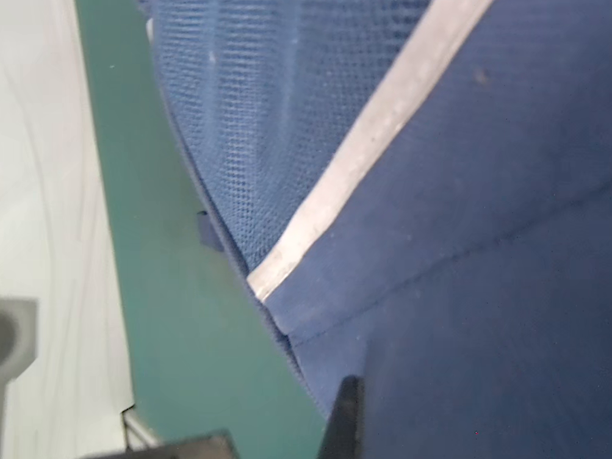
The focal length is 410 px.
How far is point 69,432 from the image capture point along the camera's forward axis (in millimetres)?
506

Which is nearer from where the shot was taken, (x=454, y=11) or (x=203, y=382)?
(x=454, y=11)

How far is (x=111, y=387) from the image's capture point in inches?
20.76

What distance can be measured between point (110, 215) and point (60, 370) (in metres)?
0.16

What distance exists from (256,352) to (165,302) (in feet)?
0.45

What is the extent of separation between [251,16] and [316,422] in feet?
0.82

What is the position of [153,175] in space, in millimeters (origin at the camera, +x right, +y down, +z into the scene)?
(-133, -47, 383)

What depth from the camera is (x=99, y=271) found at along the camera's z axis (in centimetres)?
49.2

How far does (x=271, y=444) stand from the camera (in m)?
0.33

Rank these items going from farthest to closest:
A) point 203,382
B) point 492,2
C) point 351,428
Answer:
point 203,382 > point 351,428 > point 492,2

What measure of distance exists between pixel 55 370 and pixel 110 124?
0.25m

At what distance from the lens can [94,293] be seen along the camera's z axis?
0.49 meters

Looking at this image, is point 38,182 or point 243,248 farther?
point 38,182

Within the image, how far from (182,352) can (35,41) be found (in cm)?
31.8

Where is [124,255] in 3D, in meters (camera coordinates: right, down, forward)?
(-0.188, 0.022, 0.468)

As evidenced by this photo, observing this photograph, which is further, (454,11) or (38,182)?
(38,182)

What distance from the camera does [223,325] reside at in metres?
0.34

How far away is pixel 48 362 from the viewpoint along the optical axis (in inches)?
18.77

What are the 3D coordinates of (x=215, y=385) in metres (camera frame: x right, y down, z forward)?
(-0.072, 0.119, 0.374)

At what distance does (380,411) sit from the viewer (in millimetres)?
106

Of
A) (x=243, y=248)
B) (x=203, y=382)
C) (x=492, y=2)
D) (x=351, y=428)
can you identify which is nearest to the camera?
(x=492, y=2)

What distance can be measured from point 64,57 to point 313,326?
1.437 ft

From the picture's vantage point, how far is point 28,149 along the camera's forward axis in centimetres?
43.3
